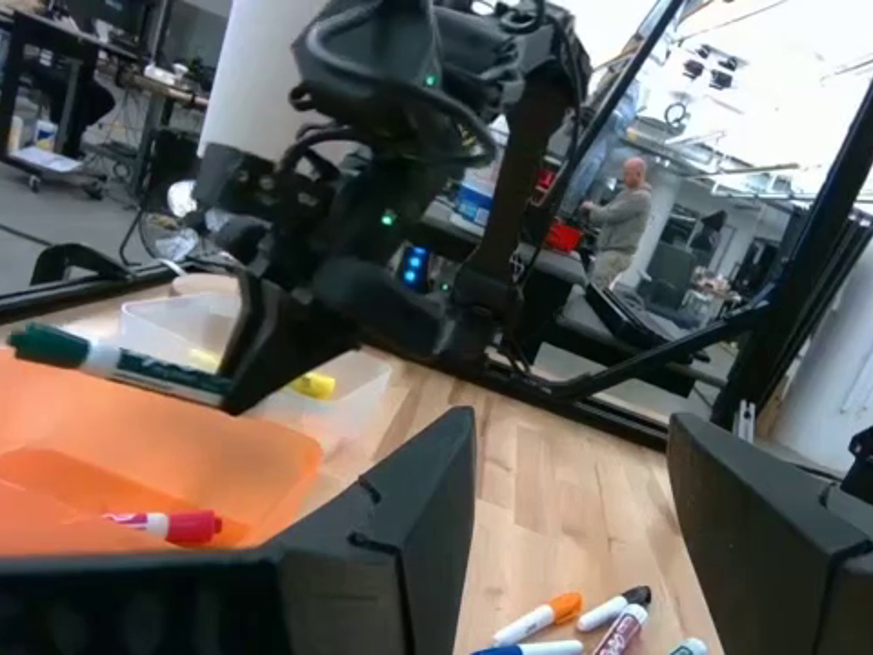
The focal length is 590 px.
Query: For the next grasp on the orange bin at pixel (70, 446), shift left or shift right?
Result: Left
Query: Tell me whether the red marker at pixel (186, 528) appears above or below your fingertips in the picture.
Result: Below
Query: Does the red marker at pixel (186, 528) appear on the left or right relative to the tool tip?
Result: Left
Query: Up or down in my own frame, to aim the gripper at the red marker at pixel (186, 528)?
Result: Down
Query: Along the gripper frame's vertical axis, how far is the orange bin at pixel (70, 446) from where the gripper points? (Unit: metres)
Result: Down: 0.135 m
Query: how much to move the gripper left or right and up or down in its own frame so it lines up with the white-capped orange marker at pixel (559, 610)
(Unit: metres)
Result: Right: 0.010 m / down: 0.233 m
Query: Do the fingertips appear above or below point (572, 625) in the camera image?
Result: Above
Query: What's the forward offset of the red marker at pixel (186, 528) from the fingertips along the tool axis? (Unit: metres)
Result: 0.170 m
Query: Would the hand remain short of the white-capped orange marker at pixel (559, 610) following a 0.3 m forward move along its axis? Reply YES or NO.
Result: NO
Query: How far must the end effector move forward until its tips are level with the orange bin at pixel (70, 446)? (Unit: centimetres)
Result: 21.9 cm
